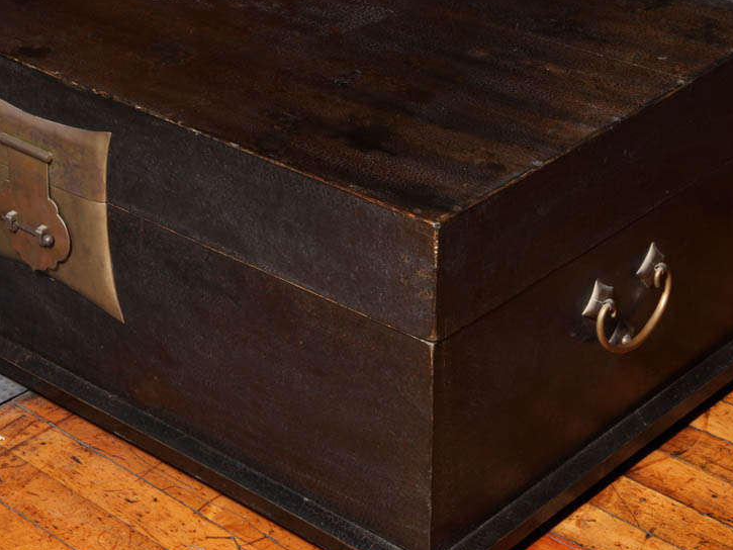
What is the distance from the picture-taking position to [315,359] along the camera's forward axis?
1624 mm

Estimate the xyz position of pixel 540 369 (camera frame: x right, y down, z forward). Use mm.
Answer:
(185, 100, 1679)

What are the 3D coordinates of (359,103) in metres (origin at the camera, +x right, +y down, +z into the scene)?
(-0.01, -0.18, 1.67)

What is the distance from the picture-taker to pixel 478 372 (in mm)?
1595

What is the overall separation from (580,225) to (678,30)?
12.9 inches

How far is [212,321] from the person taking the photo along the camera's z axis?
66.9 inches

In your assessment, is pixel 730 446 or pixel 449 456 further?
pixel 730 446

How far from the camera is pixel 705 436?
194cm

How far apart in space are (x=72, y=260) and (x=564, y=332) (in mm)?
580

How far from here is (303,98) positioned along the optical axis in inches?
66.3

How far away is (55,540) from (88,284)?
298 mm

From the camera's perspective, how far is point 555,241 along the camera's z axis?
1.62 m

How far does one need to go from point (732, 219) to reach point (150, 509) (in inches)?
30.2

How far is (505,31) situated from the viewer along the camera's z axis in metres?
1.84

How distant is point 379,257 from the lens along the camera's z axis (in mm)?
1511

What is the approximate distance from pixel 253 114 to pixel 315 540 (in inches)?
18.5

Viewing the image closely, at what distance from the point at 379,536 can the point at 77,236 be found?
49cm

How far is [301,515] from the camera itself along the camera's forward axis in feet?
5.62

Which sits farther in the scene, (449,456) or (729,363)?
(729,363)

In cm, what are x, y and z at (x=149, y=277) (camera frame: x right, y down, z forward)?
(-24, 0, 174)
